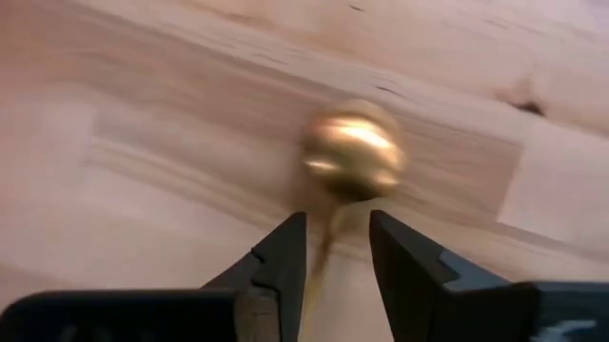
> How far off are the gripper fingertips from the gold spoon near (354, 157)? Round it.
3 centimetres.
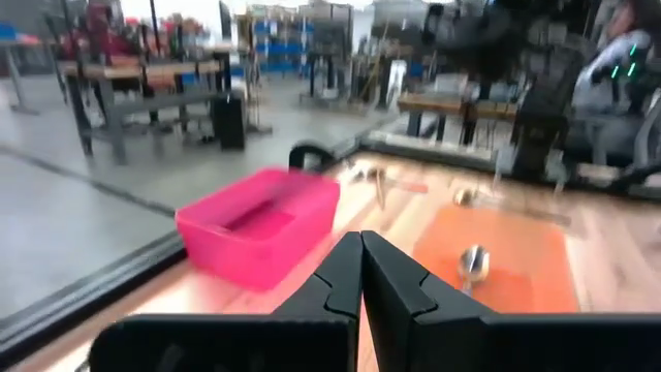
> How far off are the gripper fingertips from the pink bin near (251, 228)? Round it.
37 centimetres.
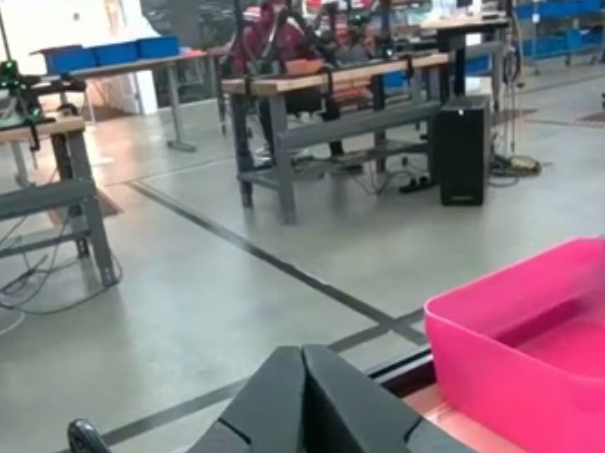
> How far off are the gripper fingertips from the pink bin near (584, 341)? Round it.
41 centimetres.
